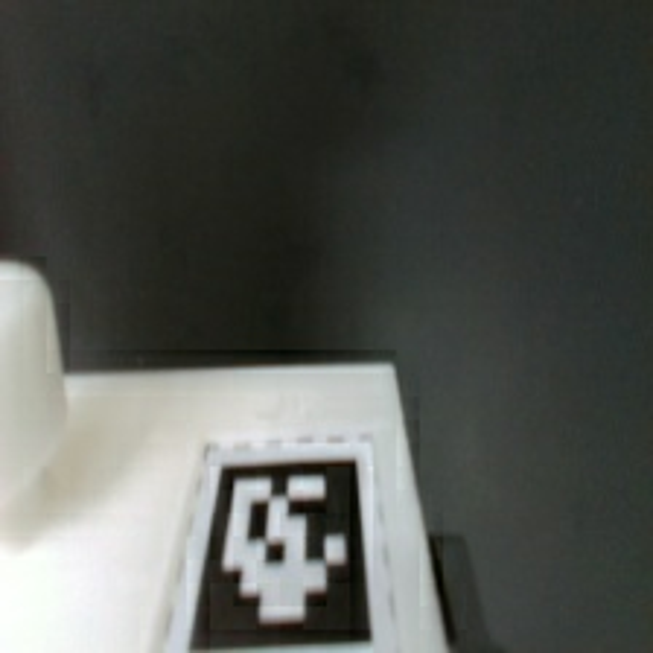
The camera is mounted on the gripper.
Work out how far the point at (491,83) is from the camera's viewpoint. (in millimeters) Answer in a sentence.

The point at (491,83) lies at roughly 114 mm from the camera.

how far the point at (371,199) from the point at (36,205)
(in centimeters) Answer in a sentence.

The straight-line distance between the point at (371,199) and the point at (36,205) is 8.7 cm.

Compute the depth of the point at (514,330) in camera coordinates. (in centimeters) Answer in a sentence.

The z-distance from the camera to the point at (514,330) is 13.1 cm.

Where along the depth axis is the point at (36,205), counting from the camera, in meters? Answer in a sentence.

The depth of the point at (36,205) is 0.120 m.

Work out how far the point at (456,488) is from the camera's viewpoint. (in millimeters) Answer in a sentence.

Seen from the camera, the point at (456,488) lies at a depth of 142 mm.

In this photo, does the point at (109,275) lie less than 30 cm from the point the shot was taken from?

yes

